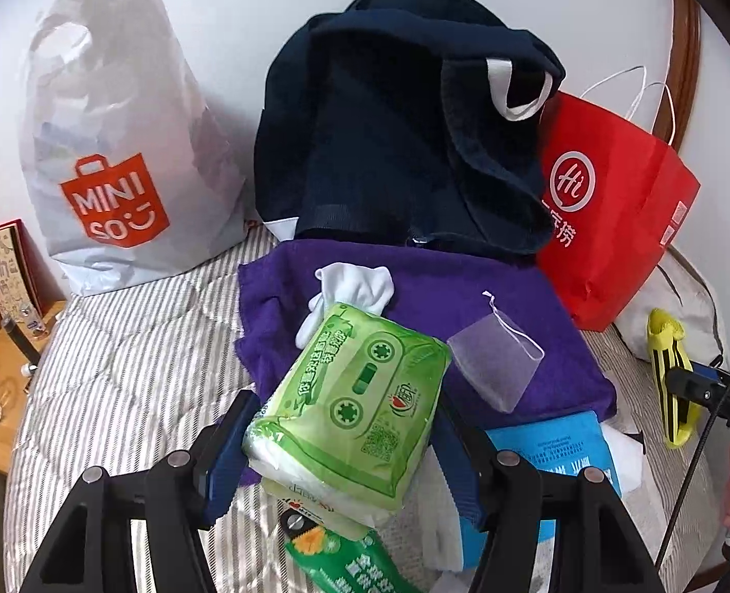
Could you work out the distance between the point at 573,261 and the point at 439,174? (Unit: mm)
206 mm

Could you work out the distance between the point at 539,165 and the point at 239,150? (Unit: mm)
417 mm

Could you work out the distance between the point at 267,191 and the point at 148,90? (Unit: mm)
189 mm

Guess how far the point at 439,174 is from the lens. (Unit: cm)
37.7 cm

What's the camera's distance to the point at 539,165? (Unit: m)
0.377 m

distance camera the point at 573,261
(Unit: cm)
33.9 cm

